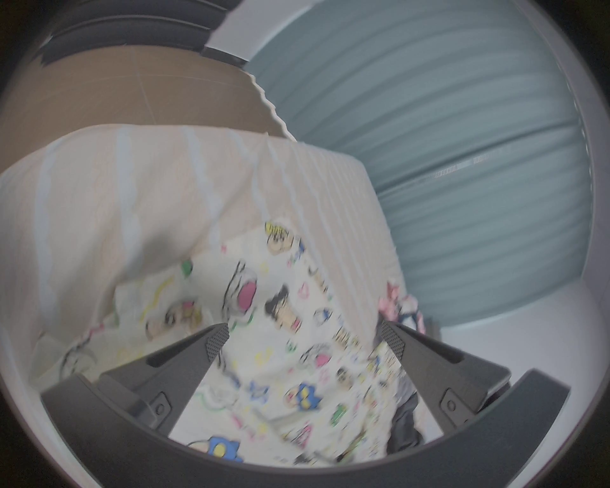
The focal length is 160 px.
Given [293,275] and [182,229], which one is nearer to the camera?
[182,229]

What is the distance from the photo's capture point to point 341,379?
22.2cm

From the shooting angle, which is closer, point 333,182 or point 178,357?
point 178,357

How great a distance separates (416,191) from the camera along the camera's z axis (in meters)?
1.02

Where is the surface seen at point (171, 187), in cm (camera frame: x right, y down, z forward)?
(-12.0, -5.1, 12.0)

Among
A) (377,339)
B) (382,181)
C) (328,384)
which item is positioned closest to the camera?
(328,384)

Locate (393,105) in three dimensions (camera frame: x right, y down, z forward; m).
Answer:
(0.603, -0.935, 0.826)

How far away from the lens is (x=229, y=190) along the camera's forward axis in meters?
0.17

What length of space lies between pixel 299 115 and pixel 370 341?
151.4 centimetres

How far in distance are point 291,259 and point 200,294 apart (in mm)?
127

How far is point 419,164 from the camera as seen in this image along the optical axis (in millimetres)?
936

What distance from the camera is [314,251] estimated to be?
279 millimetres

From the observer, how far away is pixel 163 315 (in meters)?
0.08

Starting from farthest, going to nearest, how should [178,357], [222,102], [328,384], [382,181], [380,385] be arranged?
[382,181], [222,102], [380,385], [328,384], [178,357]

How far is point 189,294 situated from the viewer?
0.10 meters

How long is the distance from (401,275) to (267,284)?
1.17m

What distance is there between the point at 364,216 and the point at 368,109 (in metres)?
0.91

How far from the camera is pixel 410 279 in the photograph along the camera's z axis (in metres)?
1.37

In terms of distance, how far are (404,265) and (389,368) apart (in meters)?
1.17

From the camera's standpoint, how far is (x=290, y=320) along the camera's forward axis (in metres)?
0.19

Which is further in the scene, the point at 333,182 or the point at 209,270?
the point at 333,182

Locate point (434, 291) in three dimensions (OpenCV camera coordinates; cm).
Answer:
(126.9, 46.0, 131.0)

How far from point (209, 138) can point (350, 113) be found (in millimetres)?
1228
